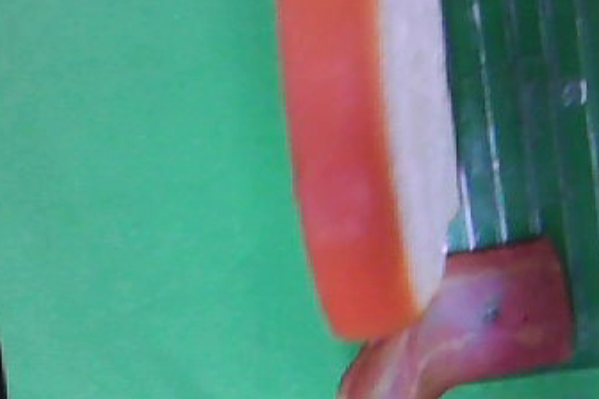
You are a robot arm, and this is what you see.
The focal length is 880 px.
Question: Which way is the draped bacon seen at <464, 330> from the fingertips, left or right, and how far, in cm?
Answer: 4.3cm right, more or less.

Question: How far must the jaws travel forward to reach the level of the draped bacon seen at <464, 330>, in cm?
Answer: It's 15.0cm.

